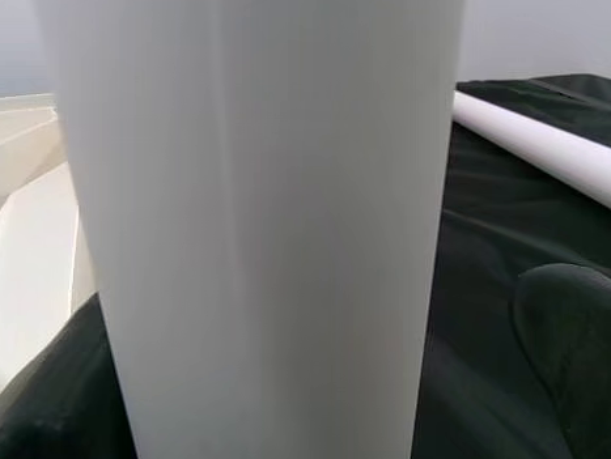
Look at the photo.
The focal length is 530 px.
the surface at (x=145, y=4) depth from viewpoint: 43 mm
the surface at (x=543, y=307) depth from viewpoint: 84 mm
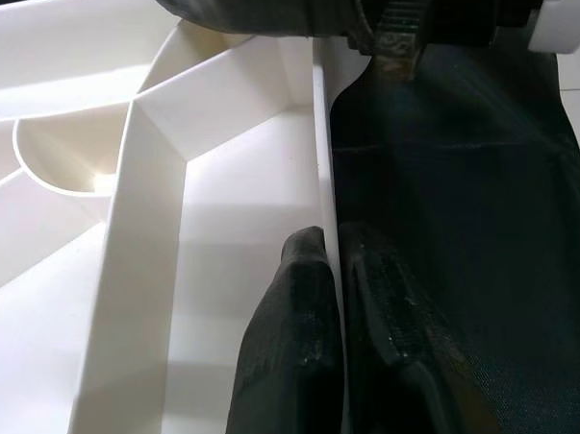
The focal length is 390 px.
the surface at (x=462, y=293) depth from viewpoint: 118 mm
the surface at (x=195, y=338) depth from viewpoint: 125 mm
